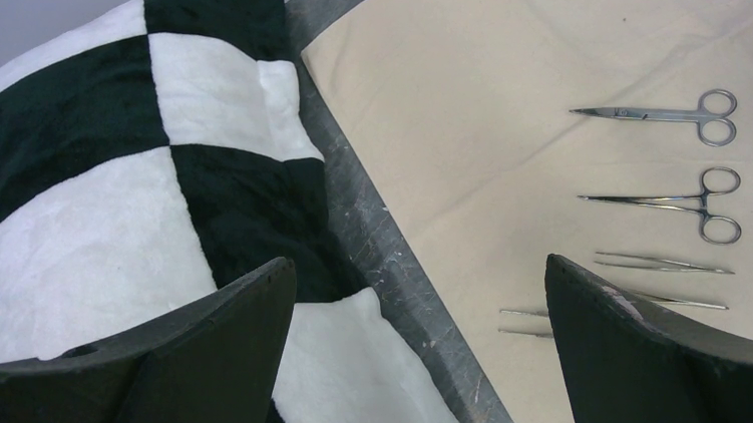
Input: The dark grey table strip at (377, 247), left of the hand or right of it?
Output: left
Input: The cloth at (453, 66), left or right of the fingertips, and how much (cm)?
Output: 3.6 to the right
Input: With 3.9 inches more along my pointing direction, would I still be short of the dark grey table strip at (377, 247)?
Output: yes
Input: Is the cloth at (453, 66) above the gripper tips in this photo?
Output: yes
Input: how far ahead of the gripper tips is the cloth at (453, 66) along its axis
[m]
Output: 0.339
